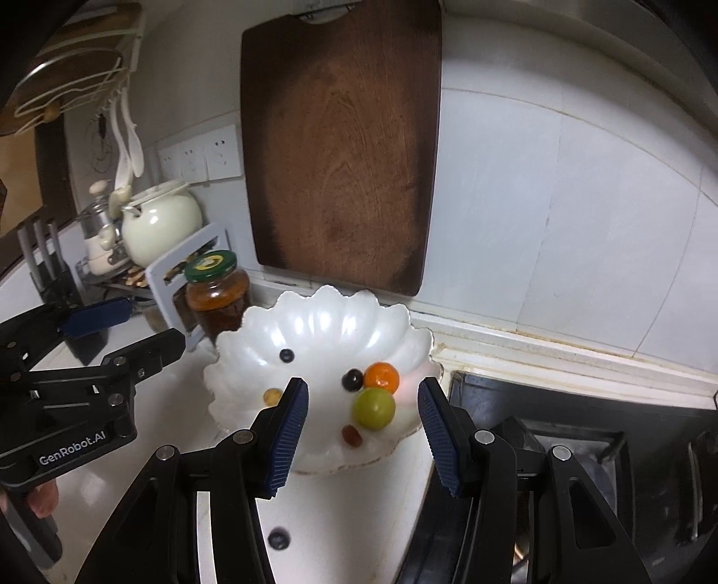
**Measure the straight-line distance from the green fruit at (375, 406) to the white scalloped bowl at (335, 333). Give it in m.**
approximately 0.161 m

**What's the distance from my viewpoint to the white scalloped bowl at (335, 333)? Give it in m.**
approximately 0.415 m

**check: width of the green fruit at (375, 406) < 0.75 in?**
no

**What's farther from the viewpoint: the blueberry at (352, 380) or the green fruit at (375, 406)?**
the blueberry

